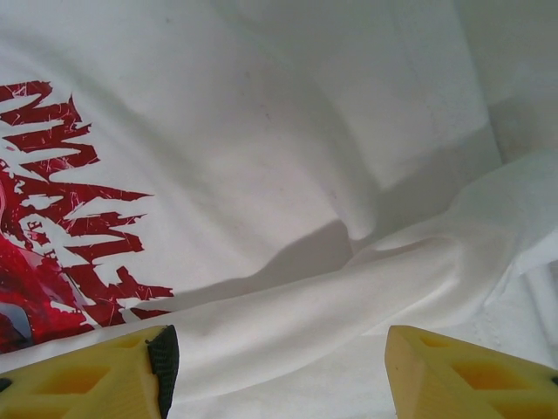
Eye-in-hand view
Query: If you stretched a string from the red lettering at 61,209 straight to the spot at 95,286, how long would it be, in inches? Digits only.
Result: 1.8
Query: If I'm looking through this camera, how far away is the red lettering at 61,209, in inches? Digits only.
Result: 7.5
Query: Checking: how far is the spot at 523,182 from the spot at 279,335, in inches? Digits only.
Result: 4.6
